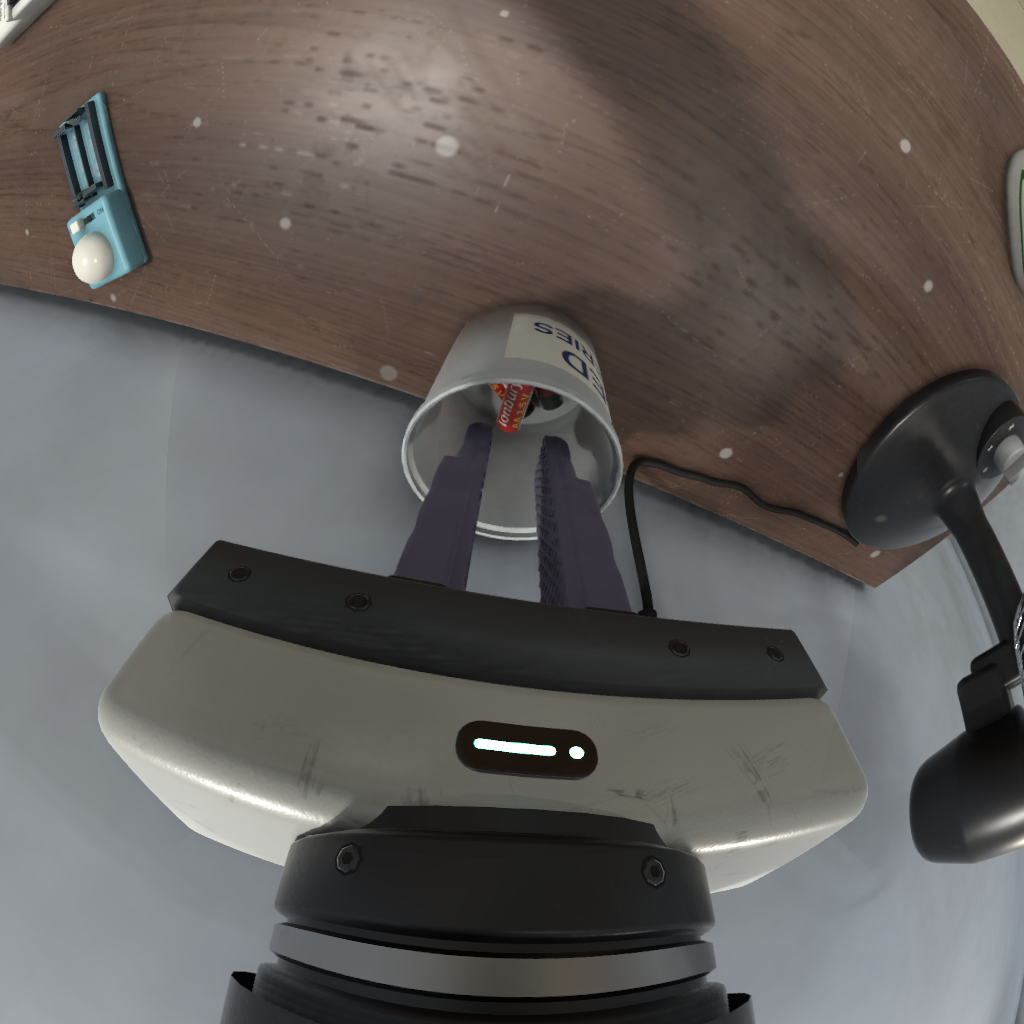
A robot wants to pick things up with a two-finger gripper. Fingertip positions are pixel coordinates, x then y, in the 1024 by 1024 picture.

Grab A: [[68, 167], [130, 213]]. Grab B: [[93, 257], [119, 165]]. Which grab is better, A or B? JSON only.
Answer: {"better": "B", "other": "too_narrow"}

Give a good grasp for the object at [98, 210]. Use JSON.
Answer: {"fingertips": [[72, 208], [126, 170]]}

